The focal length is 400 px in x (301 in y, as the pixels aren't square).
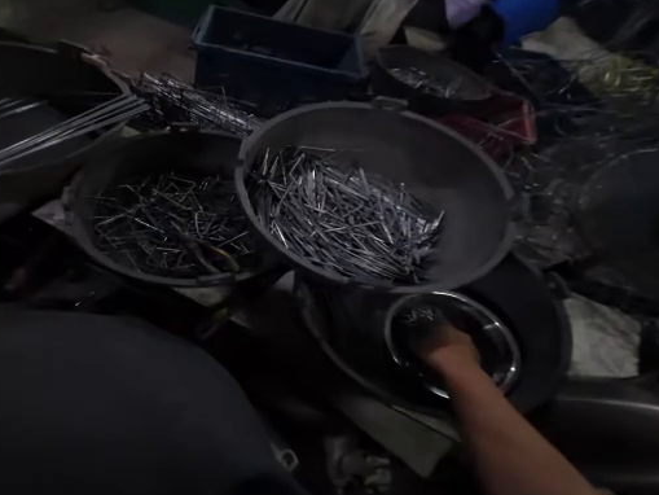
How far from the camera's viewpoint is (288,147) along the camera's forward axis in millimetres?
651

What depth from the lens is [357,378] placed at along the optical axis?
1.816 feet

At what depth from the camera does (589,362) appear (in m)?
0.828

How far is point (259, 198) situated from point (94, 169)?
278 mm

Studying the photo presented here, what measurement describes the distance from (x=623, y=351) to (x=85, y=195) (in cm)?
96.3

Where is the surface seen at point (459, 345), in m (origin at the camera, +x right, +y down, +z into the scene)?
(0.147, 0.158, 0.580)

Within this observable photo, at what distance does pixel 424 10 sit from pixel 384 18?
0.432ft

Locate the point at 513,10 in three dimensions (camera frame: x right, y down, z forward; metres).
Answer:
(0.515, -0.926, 1.250)

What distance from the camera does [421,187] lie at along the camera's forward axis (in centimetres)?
72.2

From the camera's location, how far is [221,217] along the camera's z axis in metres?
0.675

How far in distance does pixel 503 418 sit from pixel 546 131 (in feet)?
4.877

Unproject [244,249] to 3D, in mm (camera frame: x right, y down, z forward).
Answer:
(-145, 3, 650)

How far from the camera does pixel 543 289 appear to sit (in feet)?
2.388

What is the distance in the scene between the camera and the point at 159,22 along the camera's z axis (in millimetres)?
1480

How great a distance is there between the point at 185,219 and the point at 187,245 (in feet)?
0.252

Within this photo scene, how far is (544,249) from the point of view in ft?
4.528

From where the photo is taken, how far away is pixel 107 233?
1.934 ft

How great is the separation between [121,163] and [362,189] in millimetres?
420
